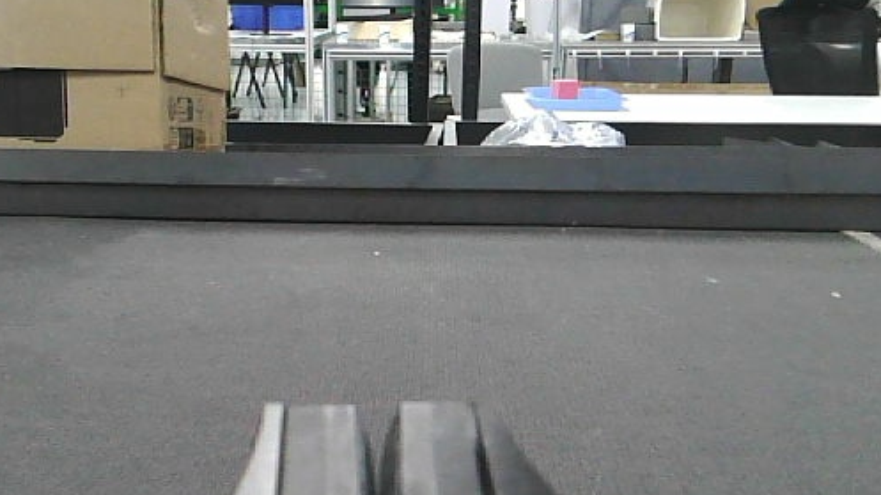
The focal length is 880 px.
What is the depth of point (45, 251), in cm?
85.4
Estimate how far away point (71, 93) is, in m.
0.968
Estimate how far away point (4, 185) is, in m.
0.973
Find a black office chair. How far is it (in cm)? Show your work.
Location: (819, 11)
Endpoints: (759, 29), (880, 29)
Span in pixels = 880 − 759 = 121 px
Physical span ≈ 36.8 cm
Distance from the camera = focal length × physical span / span in pixels = 880 × 36.8 / 121 = 267.6 cm
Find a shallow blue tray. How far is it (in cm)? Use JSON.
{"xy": [584, 102], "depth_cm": 219.2}
